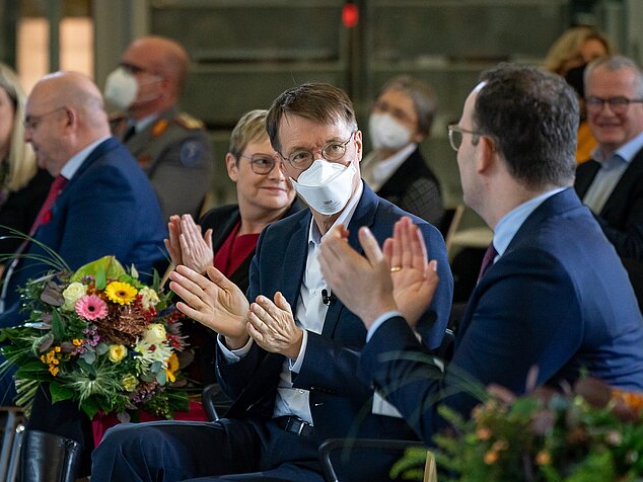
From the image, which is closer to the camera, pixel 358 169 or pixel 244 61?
pixel 358 169

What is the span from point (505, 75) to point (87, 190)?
3.81 m

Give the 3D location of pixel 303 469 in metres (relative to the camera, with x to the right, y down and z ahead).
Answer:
(-0.04, 0.55, 5.87)

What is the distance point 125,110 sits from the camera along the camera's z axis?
12151mm

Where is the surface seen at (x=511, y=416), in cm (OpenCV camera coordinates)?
(28, 26, 354)

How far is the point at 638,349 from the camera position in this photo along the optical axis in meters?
4.69

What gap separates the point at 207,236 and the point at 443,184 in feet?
25.6

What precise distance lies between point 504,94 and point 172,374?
101 inches

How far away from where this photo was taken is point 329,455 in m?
5.53

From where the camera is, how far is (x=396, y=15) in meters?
14.9

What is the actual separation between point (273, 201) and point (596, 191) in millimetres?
2609

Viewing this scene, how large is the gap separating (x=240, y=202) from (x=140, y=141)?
12.1 ft

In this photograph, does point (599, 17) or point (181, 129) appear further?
point (599, 17)

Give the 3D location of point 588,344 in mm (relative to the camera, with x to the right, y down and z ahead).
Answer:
(494, 192, 4495)

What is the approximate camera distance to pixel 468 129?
15.9ft

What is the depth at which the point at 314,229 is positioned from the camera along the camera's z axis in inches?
246

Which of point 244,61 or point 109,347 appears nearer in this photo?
point 109,347

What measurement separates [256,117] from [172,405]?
1052mm

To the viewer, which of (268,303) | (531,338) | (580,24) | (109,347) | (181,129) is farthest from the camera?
(580,24)

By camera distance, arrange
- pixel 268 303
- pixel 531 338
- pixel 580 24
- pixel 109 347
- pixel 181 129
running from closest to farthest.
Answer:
pixel 531 338
pixel 268 303
pixel 109 347
pixel 181 129
pixel 580 24

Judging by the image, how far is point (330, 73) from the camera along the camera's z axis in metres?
14.9

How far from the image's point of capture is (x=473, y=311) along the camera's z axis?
470cm

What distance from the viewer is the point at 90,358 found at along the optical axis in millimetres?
6828
